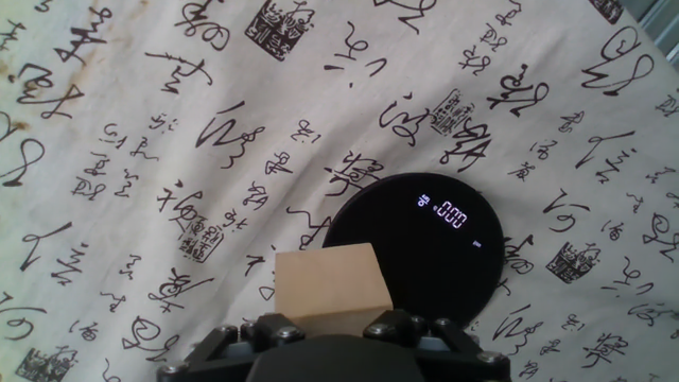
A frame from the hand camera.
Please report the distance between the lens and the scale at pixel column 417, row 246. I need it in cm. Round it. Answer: It's 36 cm away.
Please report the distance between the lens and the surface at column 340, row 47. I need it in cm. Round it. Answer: It's 32 cm away.
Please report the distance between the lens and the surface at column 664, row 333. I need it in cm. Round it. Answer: It's 45 cm away.
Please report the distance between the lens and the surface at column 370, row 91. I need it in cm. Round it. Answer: It's 33 cm away.
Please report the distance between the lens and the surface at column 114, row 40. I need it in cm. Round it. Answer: It's 30 cm away.
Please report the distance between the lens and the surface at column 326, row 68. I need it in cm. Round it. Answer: It's 33 cm away.
